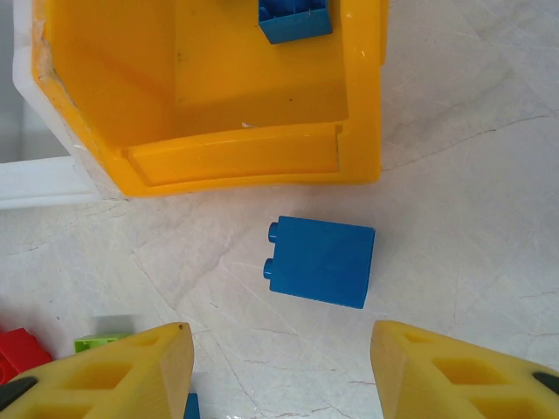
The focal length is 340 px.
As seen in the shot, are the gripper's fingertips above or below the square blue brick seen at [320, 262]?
Below
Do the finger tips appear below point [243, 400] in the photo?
No
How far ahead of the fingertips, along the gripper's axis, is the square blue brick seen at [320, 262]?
4.6 cm
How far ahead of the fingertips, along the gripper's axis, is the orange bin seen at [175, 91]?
13.0 cm
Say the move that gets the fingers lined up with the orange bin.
Left by 5.7 cm, up by 4.8 cm
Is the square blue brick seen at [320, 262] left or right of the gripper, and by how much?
Right by 1.6 cm
